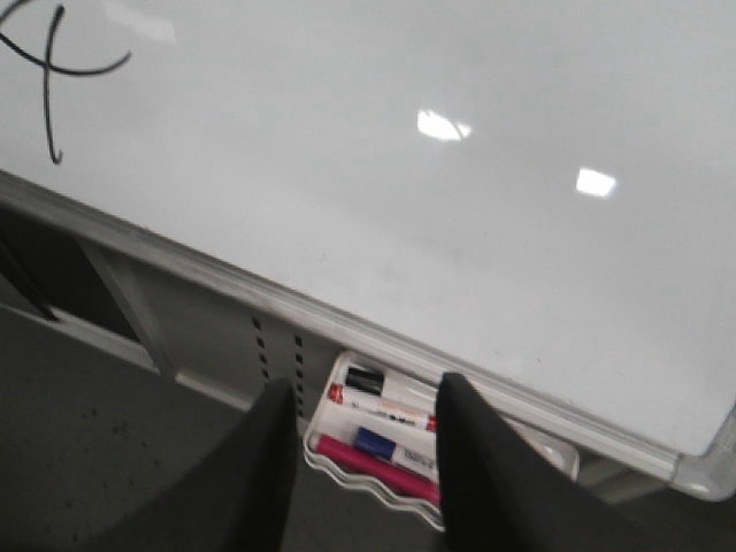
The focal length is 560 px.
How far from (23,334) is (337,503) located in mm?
732

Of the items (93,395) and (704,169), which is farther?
(93,395)

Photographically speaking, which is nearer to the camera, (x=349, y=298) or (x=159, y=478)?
(x=349, y=298)

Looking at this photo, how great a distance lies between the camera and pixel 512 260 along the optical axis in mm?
289

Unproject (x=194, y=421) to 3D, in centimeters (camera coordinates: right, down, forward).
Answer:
(-35.4, 31.3, 112.7)

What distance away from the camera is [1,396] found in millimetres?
1114

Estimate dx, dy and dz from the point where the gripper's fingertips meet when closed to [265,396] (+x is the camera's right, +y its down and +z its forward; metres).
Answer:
(-0.020, -0.008, -0.015)

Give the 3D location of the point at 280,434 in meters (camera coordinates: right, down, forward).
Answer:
(-0.015, 0.027, 0.091)

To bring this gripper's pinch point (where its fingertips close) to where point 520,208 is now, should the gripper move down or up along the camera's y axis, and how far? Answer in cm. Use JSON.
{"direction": "up", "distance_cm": 5.9}

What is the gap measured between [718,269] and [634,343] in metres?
0.052

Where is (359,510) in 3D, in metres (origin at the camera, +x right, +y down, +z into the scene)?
(-0.025, 0.468, 1.078)

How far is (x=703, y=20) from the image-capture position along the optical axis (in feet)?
0.793

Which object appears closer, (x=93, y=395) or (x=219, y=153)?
(x=219, y=153)

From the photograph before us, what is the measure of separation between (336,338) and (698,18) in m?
0.230

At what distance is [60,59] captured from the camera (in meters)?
0.308

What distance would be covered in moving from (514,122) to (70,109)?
24.1 centimetres

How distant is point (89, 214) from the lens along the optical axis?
33.3cm

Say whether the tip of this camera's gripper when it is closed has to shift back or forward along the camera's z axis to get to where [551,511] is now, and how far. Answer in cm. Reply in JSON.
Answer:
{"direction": "back", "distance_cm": 4.8}

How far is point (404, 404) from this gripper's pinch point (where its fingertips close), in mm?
352

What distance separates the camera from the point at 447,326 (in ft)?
1.006

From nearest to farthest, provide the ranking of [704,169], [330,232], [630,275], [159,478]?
[704,169], [630,275], [330,232], [159,478]

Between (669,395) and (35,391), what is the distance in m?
1.185

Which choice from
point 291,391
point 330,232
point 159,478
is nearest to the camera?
point 291,391

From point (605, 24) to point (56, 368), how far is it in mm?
1208

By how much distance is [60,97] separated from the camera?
1.033 feet

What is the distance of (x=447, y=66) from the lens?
10.60 inches

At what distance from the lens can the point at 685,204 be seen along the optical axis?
26.5cm
